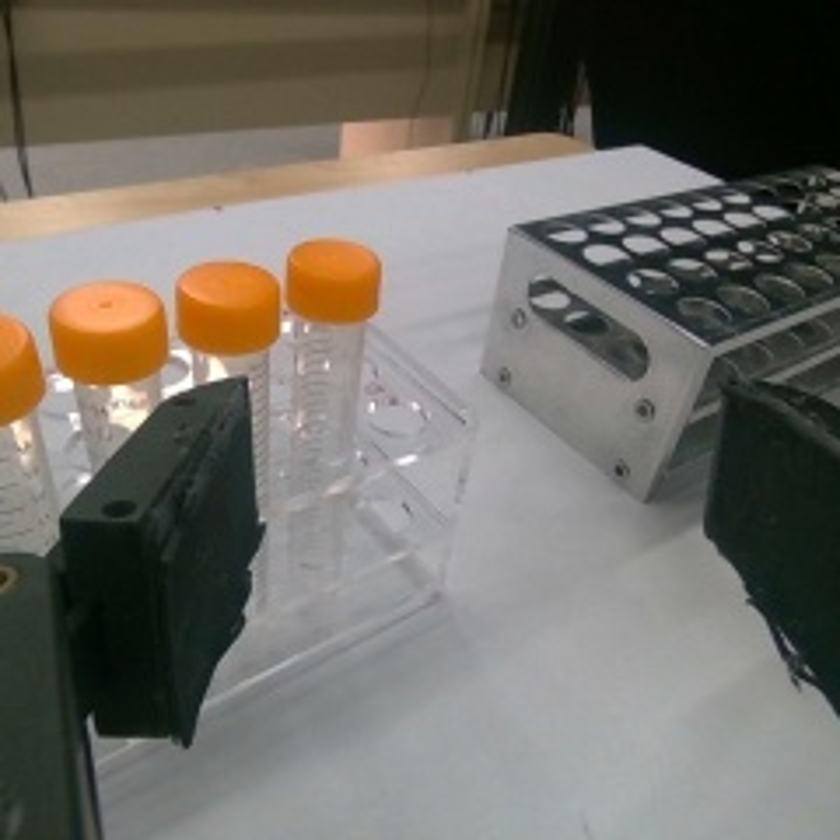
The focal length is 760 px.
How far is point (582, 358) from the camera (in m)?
0.300
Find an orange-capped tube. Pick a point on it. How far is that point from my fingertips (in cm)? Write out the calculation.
Where the fingertips would meet: at (473, 433), depth: about 11.2 cm
Orange-capped tube: at (110, 323), depth: about 13.6 cm
Ahead = object depth - fingertip depth = 13.6 - 11.2 = 2.4 cm
Right of the fingertips: about -6.3 cm
Down from the fingertips: about -1.9 cm
Distance = sqrt(ahead^2 + right^2 + down^2) = sqrt(2.4^2 + (-6.3)^2 + (-1.9)^2) = 7.0 cm
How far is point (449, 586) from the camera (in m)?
0.254
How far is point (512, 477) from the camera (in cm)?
30.1
